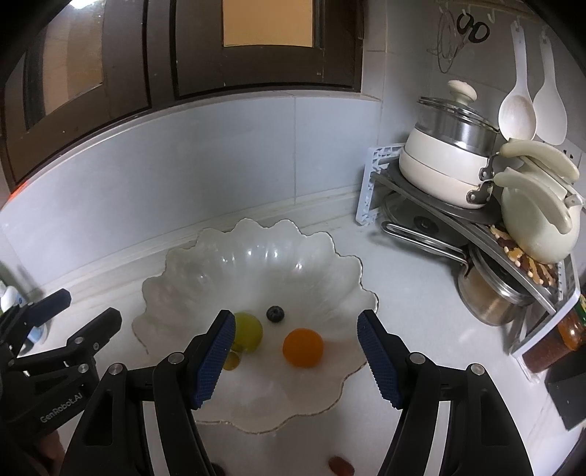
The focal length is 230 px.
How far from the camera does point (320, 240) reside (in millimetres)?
316

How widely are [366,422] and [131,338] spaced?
33.8cm

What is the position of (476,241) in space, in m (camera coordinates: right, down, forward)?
(0.241, -0.013, 0.231)

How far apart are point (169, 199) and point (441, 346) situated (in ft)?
1.502

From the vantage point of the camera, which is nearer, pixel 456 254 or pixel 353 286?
pixel 353 286

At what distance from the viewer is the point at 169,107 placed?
0.853 feet

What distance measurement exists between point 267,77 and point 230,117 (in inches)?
4.69

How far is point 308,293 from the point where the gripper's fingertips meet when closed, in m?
0.183

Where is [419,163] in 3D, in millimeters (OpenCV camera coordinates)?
(182, -128, 279)

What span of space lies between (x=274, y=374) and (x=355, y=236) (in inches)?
11.58

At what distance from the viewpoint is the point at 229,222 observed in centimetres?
37.8

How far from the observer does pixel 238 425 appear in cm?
14.4

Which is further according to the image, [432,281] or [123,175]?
[432,281]

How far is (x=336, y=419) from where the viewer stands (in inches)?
7.69

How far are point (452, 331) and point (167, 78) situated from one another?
585mm

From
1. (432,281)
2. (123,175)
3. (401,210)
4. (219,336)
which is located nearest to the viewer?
(219,336)

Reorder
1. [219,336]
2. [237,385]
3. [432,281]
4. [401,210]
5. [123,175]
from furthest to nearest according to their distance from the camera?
[401,210] > [432,281] > [123,175] > [237,385] > [219,336]

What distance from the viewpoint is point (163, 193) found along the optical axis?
29.1 cm

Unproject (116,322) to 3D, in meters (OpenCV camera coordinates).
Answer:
(-0.129, 0.051, 0.118)

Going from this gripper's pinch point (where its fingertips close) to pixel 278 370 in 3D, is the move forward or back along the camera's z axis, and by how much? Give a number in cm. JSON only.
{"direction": "forward", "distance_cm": 10.3}

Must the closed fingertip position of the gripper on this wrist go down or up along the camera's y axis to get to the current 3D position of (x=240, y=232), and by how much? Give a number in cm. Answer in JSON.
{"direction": "up", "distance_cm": 6.4}

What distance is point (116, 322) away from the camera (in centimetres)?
11.7

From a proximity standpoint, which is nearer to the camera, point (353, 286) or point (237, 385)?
point (237, 385)

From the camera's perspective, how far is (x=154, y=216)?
11.96 inches

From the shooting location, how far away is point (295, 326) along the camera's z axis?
0.903ft

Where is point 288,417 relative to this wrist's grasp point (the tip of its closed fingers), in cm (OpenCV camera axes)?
(-0.8, 10.6, 2.5)

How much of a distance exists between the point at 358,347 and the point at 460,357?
18.1 centimetres
